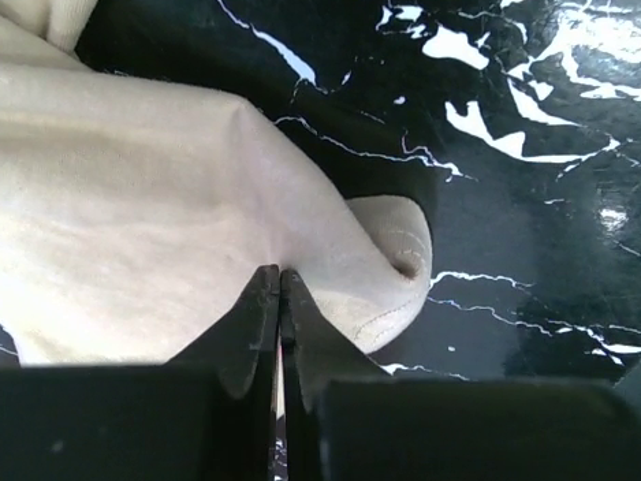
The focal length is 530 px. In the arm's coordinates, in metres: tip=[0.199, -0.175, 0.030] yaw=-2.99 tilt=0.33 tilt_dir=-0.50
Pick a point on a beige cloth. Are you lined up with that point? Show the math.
Beige cloth: pixel (105, 208)
Where the gripper would land: (301, 232)
Gap right in the image ≈ -0.051 m
Gap up in the image ≈ 0.016 m
Image right, in the arm's axes = (cos(yaw), sin(yaw)) = (cos(-2.99), sin(-2.99)) = (-0.989, -0.151)
Image up, in the arm's axes = (-sin(yaw), cos(yaw)) = (0.151, -0.989)
Move = gap right * image right + gap up * image up = -0.051 * (-0.989, -0.151) + 0.016 * (0.151, -0.989) = (0.053, -0.008) m
New position = tip + move = (0.199, -0.175) + (0.053, -0.008) = (0.252, -0.183) m
Length of the move = sqrt(0.053^2 + (-0.008)^2) = 0.054 m
Lined up (within 0.02 m)? 0.054 >= 0.02, so no
